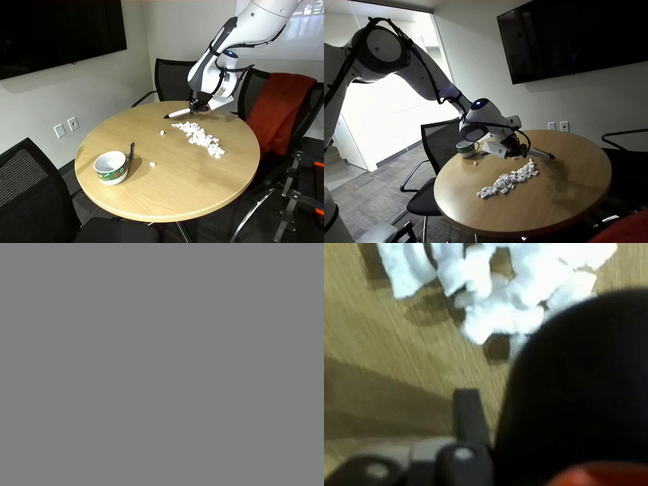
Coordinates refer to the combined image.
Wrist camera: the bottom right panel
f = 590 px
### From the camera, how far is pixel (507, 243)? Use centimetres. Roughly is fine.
23 cm

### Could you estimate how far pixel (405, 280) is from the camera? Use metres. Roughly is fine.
0.25 m

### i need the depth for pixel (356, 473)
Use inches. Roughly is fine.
5 in

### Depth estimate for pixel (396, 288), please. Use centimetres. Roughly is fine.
25 cm

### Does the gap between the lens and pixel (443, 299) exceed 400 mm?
no

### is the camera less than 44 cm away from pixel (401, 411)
yes

